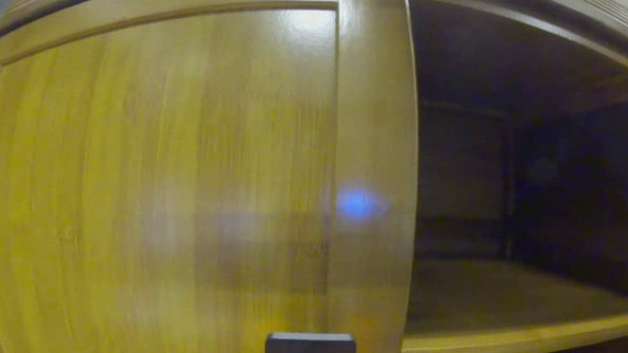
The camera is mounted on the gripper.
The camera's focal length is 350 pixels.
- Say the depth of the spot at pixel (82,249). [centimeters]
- Around 13.2 centimeters.
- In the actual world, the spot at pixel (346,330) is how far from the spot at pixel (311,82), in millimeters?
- Just about 123 millimeters.
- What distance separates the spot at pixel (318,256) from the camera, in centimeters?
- 13.7 centimeters from the camera.
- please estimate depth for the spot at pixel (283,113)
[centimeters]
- I'd estimate 14.2 centimeters.
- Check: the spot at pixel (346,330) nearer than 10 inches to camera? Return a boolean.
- true
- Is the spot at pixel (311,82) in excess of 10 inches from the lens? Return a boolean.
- false
